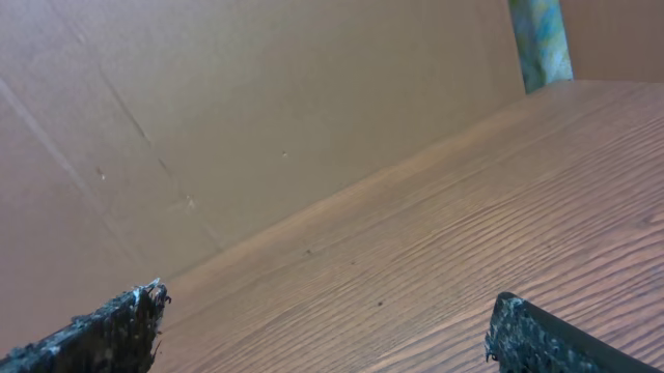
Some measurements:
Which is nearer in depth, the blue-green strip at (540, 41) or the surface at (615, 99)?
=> surface at (615, 99)
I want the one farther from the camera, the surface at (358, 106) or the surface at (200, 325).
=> surface at (358, 106)
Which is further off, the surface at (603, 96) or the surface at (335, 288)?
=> surface at (603, 96)
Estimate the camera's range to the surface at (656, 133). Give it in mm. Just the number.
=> 389
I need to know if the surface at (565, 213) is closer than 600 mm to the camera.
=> yep
